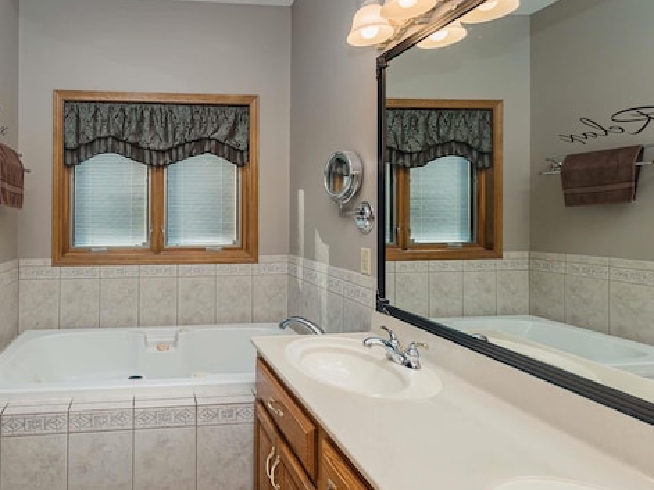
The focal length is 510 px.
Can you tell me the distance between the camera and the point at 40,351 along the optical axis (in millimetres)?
2966

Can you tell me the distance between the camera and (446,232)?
5.69 feet

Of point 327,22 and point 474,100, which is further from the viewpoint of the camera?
point 327,22

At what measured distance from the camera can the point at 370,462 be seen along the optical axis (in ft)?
3.23

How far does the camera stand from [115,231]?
339 cm

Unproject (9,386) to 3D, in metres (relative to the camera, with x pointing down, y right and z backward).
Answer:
(0.61, -1.37, -2.15)

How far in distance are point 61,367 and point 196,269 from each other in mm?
1004

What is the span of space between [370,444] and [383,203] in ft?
3.78

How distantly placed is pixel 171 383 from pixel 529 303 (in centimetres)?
156

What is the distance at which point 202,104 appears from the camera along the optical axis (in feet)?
11.2

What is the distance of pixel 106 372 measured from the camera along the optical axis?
314 cm

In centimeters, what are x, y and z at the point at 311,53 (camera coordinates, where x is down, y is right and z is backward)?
(-113, -9, -304)

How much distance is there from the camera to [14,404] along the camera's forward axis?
2019 millimetres

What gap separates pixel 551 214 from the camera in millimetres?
1271

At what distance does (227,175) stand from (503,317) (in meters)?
2.55

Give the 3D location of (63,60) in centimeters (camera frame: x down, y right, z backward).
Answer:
(-117, -167, -319)

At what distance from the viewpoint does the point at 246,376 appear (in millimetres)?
2339

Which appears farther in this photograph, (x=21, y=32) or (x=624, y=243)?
(x=21, y=32)

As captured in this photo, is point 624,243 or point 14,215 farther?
point 14,215

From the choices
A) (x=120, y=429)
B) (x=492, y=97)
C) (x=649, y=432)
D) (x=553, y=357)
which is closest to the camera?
(x=649, y=432)

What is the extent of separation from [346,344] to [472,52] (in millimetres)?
1081

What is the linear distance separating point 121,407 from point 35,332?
1400mm

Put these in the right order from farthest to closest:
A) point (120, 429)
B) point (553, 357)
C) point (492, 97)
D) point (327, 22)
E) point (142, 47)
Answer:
point (142, 47) → point (327, 22) → point (120, 429) → point (492, 97) → point (553, 357)
